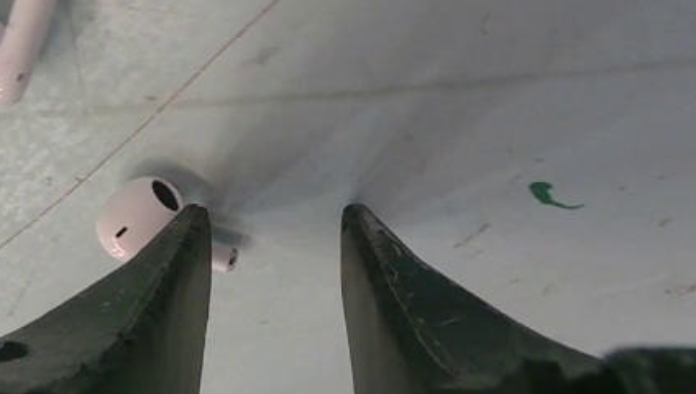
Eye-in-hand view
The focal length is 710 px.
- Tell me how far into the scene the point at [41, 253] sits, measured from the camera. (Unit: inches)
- 6.4 inches
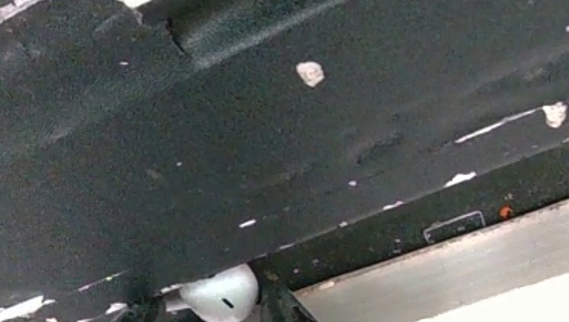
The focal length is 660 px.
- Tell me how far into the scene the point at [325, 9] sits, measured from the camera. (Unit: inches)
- 3.6 inches
